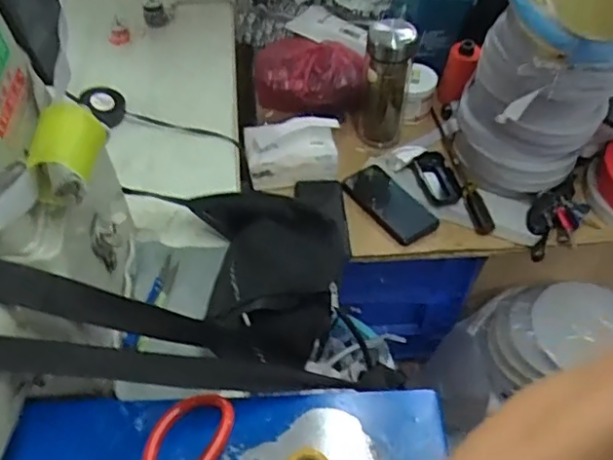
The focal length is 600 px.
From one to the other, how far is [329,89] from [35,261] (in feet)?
2.583

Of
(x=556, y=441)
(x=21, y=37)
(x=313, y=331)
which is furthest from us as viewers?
(x=313, y=331)

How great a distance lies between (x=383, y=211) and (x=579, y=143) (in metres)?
0.373

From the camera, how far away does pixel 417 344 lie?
1.240m

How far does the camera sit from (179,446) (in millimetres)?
418

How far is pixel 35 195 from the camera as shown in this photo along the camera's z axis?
1.191ft

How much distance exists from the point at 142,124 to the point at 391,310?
624 mm

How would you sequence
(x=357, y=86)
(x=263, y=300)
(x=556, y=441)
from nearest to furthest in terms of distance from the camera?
(x=556, y=441), (x=263, y=300), (x=357, y=86)

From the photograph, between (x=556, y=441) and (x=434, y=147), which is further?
(x=434, y=147)

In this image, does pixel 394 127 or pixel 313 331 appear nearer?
pixel 313 331

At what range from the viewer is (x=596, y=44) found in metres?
0.783

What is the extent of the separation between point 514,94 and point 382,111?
0.258 metres

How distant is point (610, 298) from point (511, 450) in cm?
90.5

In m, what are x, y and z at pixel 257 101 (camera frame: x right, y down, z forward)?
(-0.091, -0.239, 1.109)

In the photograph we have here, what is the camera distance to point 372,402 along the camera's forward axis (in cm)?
44.5

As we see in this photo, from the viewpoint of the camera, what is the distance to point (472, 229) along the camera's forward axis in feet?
3.085

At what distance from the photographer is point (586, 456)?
1.073ft

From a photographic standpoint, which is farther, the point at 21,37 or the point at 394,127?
the point at 394,127

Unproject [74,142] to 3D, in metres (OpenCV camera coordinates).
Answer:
(-0.143, -0.054, 0.361)

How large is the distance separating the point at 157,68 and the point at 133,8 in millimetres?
95

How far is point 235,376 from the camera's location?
1.382ft

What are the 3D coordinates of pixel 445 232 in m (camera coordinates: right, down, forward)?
(0.215, 0.004, 0.931)

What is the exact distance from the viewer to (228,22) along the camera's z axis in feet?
2.716
